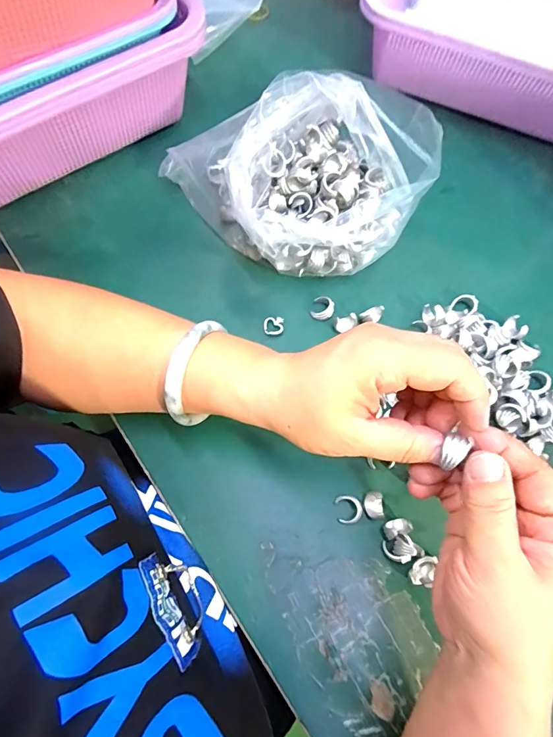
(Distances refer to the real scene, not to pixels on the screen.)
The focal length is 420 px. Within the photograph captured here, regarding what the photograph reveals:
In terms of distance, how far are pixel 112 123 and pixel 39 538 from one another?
35.3 cm

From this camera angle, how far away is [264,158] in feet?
1.093

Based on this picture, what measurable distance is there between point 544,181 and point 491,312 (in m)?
0.166

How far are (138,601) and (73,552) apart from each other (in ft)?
0.127

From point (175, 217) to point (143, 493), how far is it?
0.244 metres

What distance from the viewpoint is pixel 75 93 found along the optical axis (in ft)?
1.033

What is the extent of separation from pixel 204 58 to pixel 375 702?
0.591 meters

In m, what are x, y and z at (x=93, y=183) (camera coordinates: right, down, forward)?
(-0.173, -0.173, 0.400)

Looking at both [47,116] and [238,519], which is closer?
[238,519]

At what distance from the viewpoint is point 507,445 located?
0.205 meters

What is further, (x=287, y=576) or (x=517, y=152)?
(x=517, y=152)

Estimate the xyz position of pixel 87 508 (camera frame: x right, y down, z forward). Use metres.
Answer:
(-0.086, 0.064, 0.180)

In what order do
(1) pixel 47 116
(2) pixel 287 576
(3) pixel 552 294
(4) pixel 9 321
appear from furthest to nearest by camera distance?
1. (3) pixel 552 294
2. (1) pixel 47 116
3. (2) pixel 287 576
4. (4) pixel 9 321

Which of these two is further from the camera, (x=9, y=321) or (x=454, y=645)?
(x=9, y=321)

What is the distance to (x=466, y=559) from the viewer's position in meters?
0.193

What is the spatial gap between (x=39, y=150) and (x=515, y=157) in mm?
440

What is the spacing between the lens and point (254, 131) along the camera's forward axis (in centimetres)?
33.2

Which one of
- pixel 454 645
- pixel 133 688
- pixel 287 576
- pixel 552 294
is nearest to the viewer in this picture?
pixel 133 688

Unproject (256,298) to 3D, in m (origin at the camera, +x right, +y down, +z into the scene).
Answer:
(-0.018, -0.059, 0.363)

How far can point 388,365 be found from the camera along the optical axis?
0.196m

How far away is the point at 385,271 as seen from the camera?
367 mm

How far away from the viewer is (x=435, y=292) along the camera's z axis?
369 millimetres

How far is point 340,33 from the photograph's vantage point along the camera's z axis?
536mm
